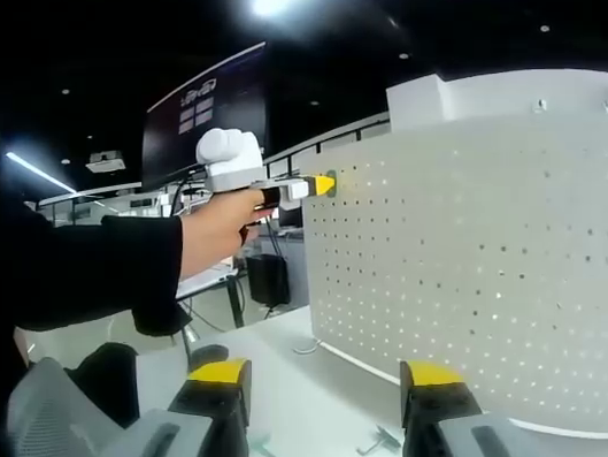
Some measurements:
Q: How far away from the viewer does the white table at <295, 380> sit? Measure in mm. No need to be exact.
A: 351 millimetres.
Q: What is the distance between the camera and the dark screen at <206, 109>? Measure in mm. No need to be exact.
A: 619 millimetres.
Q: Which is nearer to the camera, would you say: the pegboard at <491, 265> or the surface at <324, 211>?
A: The pegboard at <491, 265>.
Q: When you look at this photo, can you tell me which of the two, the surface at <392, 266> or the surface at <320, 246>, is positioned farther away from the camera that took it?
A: The surface at <320, 246>.
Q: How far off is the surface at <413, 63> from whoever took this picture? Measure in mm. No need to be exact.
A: 2065 millimetres.
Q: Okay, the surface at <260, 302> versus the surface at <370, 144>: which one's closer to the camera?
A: The surface at <370, 144>.
